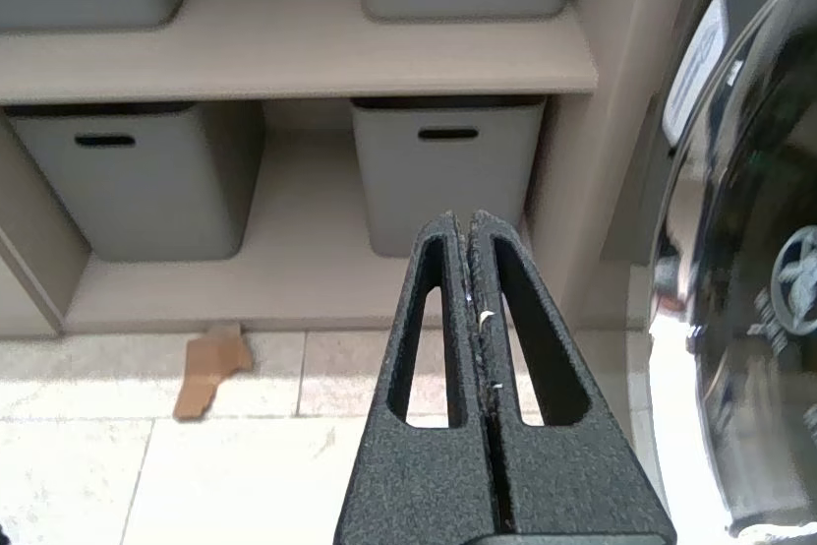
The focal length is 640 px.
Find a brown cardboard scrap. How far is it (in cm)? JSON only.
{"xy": [219, 356], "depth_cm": 95.2}
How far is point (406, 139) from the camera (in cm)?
83.9
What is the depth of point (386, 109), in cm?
80.9
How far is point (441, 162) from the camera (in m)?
0.871
